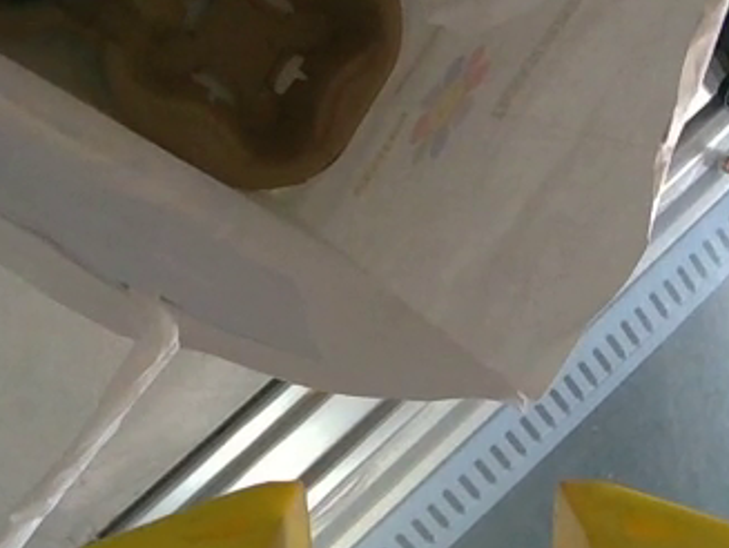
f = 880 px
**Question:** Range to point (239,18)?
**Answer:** Roughly 0.377 m.

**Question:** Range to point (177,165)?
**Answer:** The depth is 0.225 m.

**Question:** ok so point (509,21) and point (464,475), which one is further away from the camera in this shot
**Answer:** That's point (464,475).

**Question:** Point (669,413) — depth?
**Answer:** The camera is 0.498 m from point (669,413).

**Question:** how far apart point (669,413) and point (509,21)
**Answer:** Around 0.320 m.

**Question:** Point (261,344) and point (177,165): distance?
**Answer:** Best guess: 0.087 m.

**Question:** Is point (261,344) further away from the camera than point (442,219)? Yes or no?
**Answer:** no

